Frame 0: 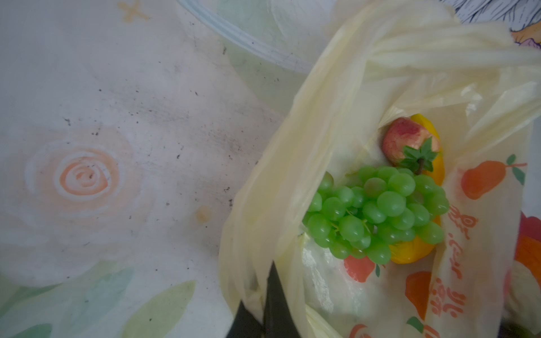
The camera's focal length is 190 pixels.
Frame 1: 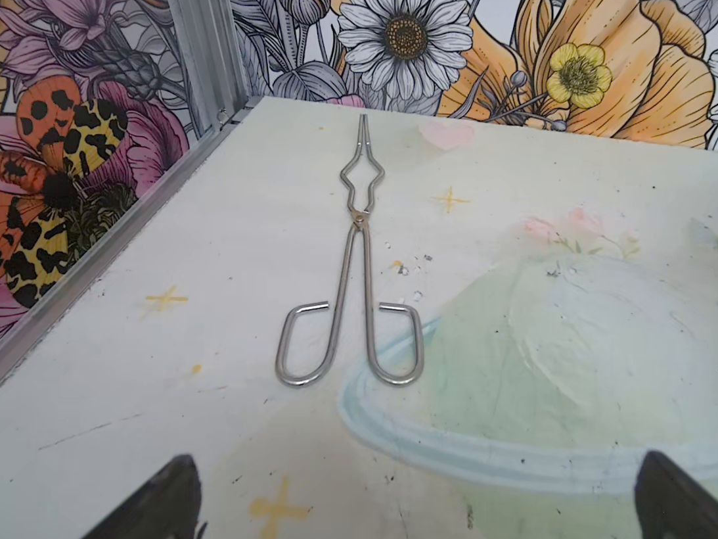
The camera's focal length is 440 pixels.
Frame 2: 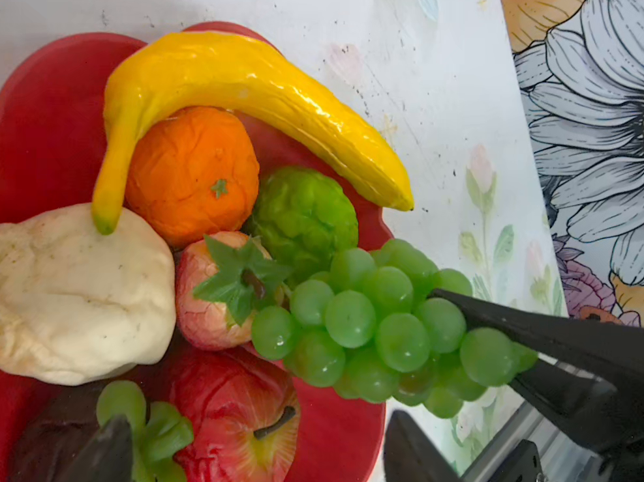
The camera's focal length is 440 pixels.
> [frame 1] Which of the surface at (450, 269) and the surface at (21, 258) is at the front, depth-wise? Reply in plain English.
Should be the surface at (450, 269).
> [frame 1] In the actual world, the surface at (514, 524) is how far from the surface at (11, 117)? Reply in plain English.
Around 35.4 cm.
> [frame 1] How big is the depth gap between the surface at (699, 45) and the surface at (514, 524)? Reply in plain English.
The surface at (699, 45) is 14.8 cm farther back.
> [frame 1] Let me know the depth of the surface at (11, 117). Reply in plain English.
Close to 30.2 cm.
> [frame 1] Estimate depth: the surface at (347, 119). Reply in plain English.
41.5 cm.
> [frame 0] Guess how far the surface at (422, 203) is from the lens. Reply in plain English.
The camera is 17.1 cm from the surface at (422, 203).
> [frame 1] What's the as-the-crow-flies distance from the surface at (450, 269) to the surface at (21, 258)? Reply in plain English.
My estimate is 28.3 cm.
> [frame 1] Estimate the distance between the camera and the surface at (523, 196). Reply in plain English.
32.6 cm or so.
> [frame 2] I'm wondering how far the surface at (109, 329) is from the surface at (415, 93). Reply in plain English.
About 33.3 cm.
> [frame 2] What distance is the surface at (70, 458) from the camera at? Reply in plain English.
Looks like 14.9 cm.
